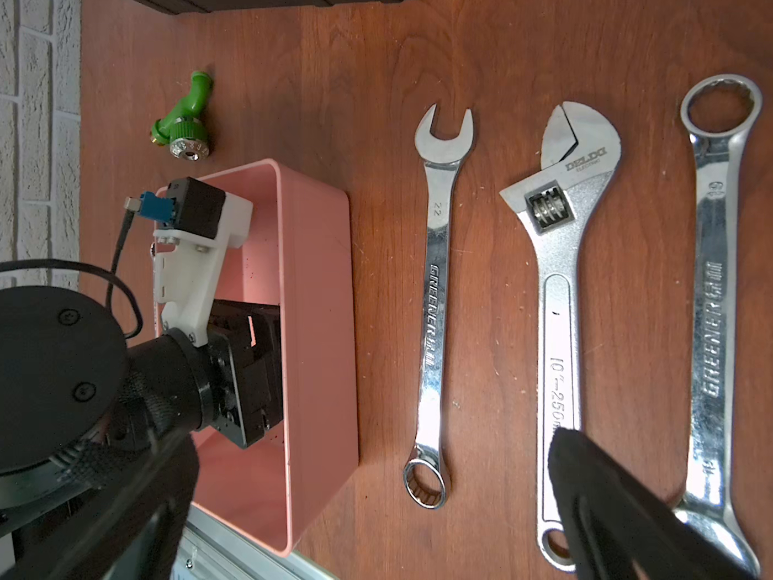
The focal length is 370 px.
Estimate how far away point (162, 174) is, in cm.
46.7
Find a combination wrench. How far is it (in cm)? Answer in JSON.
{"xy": [433, 307], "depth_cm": 25.6}
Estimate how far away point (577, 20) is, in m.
0.212
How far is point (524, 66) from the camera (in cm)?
22.8
